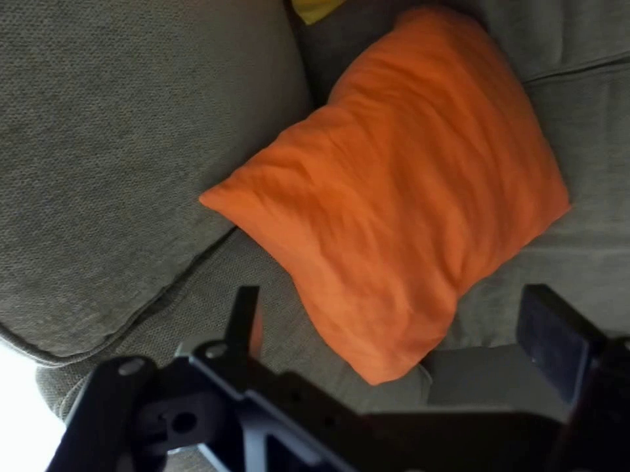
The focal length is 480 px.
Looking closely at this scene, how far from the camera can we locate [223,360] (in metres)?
0.110

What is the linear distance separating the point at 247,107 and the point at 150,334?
10.36 inches

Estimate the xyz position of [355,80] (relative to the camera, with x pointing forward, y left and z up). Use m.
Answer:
(0.531, -0.044, 0.170)

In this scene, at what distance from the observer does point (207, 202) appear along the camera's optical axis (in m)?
0.483

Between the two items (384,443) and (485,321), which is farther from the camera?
(485,321)

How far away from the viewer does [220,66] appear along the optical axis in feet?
1.553

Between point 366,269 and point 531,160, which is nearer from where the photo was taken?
point 366,269

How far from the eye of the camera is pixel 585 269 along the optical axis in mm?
814

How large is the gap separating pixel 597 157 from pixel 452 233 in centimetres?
28.6

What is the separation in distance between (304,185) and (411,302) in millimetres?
196

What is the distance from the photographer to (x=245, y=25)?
19.70 inches

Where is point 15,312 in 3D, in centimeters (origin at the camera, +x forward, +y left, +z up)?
(41.7, 26.4, -6.7)

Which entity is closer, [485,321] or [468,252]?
[468,252]

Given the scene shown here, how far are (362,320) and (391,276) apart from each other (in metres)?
0.066

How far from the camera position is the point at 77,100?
37.6 centimetres

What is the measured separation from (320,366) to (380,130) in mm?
320

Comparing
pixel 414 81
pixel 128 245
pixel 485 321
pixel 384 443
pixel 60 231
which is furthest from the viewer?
pixel 485 321

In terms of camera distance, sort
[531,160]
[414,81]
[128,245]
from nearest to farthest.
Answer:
1. [128,245]
2. [414,81]
3. [531,160]

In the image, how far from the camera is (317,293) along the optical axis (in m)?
0.555

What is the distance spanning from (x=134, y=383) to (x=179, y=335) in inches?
17.39

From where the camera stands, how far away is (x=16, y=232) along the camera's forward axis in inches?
14.96

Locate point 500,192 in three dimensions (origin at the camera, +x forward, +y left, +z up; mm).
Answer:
(580, -220, 52)

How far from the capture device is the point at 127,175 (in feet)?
1.401
